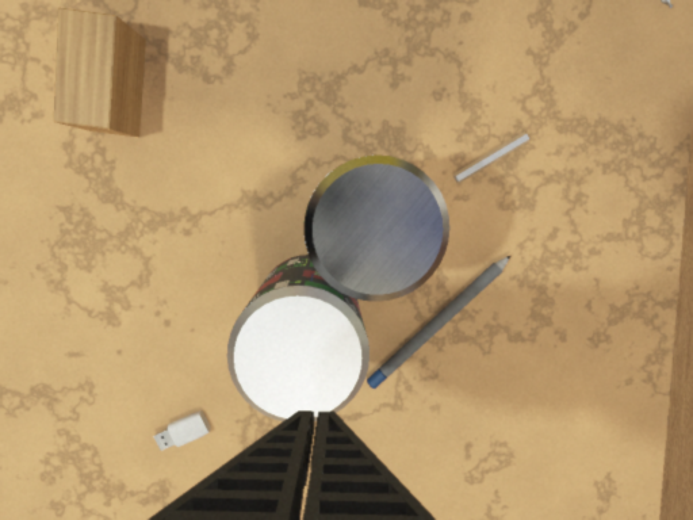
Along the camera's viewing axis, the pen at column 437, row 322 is 0.349 m out.
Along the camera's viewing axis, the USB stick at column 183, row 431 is 0.354 m out.
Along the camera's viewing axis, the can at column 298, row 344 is 0.231 m out.
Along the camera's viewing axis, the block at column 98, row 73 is 0.283 m out.
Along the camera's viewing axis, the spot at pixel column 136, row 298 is 0.349 m out.
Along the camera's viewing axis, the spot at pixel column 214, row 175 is 0.339 m out.
